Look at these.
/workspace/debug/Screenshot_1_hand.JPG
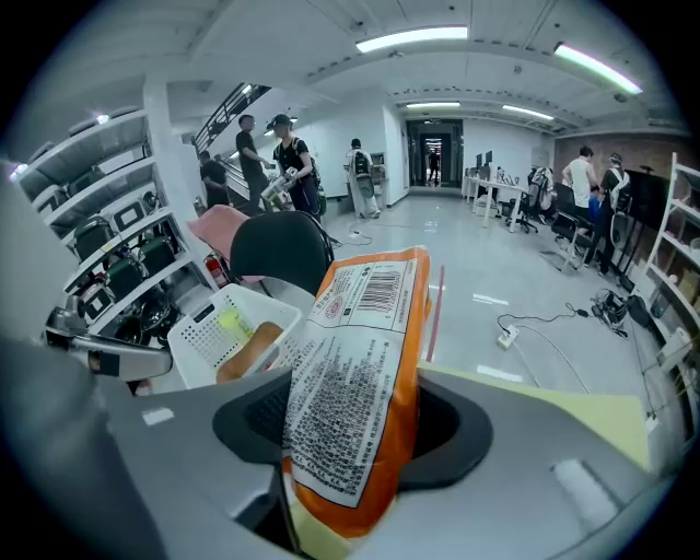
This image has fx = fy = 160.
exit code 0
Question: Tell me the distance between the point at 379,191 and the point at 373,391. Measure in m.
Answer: 3.82

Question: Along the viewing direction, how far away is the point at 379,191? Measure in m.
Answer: 3.22

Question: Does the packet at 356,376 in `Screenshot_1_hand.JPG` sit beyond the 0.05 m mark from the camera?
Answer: yep

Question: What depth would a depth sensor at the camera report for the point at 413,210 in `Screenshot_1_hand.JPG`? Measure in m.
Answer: 3.24

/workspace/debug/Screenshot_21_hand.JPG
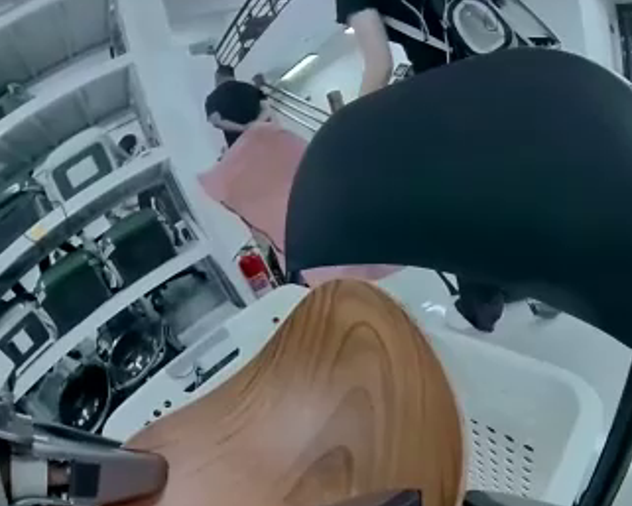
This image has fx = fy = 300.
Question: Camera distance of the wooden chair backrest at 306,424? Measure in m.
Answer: 0.19

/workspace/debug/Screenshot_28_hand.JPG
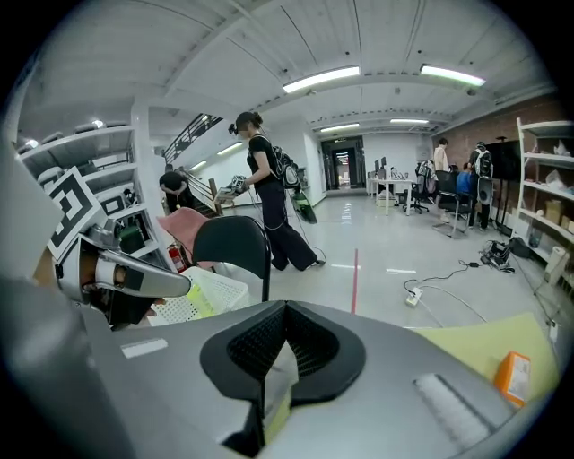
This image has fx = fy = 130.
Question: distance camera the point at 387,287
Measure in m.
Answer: 0.93

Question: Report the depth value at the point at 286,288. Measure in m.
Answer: 1.18

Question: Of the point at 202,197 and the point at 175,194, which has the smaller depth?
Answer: point at 175,194

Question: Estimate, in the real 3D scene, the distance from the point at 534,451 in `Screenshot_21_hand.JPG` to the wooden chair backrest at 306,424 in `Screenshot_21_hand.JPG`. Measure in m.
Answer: 0.16

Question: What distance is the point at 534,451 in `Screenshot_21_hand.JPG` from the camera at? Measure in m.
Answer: 0.12

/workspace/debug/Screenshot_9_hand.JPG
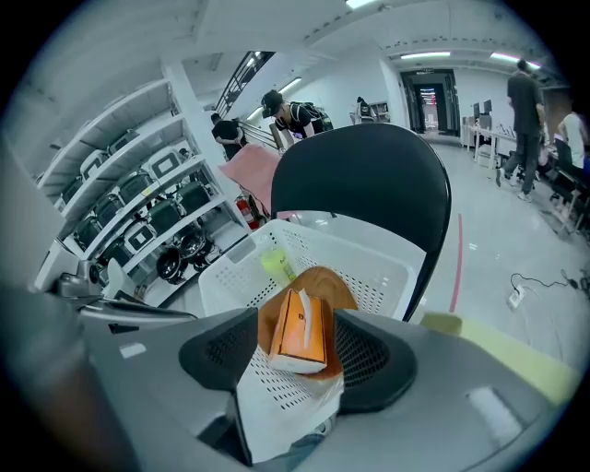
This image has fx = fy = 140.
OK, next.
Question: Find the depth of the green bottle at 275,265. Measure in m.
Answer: 0.31

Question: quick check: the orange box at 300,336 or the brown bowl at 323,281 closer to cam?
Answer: orange box

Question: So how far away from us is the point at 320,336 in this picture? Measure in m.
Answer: 0.22

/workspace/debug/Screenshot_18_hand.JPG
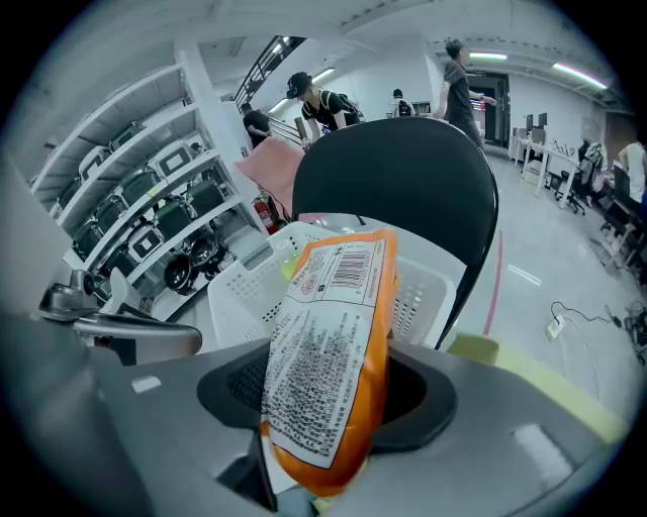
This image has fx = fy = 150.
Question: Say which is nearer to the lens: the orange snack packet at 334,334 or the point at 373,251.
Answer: orange snack packet at 334,334

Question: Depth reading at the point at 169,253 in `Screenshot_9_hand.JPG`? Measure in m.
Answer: 1.20

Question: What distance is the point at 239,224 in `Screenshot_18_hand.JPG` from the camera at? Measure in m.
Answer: 1.77

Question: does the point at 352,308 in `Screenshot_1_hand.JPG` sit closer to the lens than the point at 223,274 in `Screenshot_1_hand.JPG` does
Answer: yep

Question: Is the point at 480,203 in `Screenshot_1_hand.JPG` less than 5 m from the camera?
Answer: yep

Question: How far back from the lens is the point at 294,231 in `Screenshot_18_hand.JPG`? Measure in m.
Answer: 0.37

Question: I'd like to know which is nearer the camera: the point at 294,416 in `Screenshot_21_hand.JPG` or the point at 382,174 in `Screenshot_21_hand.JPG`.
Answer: point at 294,416 in `Screenshot_21_hand.JPG`

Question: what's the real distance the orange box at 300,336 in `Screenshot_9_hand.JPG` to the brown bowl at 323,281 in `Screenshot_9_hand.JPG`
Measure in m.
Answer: 0.16

